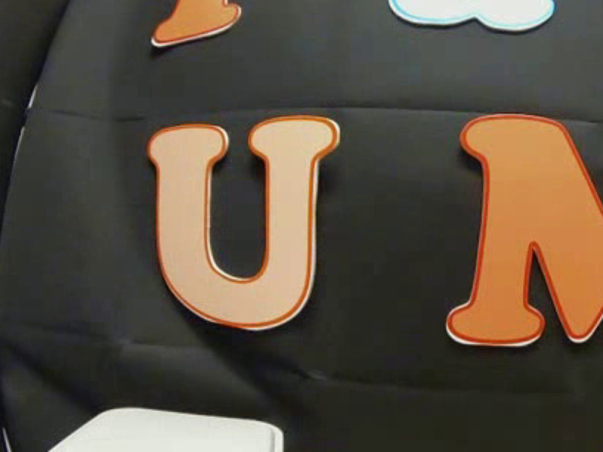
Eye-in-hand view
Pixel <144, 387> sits 29.4 in from the camera.
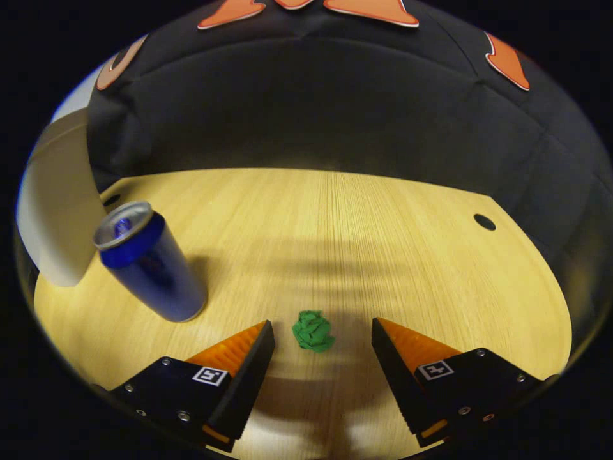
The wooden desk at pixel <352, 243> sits 10.5 in from the camera.
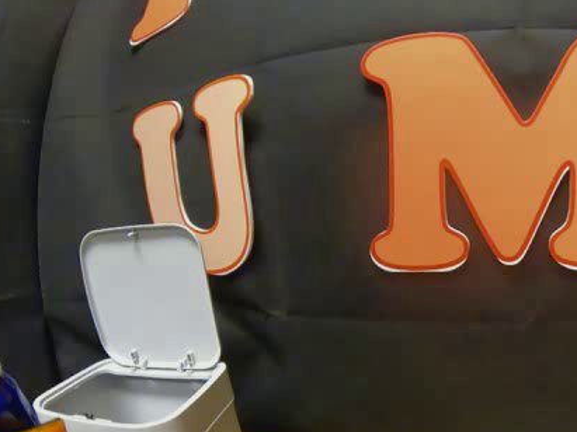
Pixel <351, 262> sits 23.8 in from the camera.
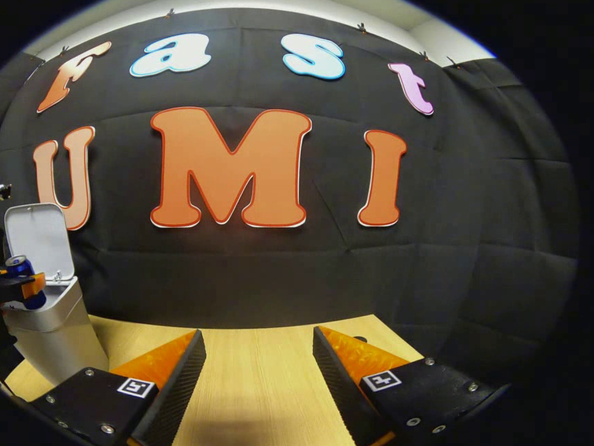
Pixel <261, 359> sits 19.0 in from the camera.
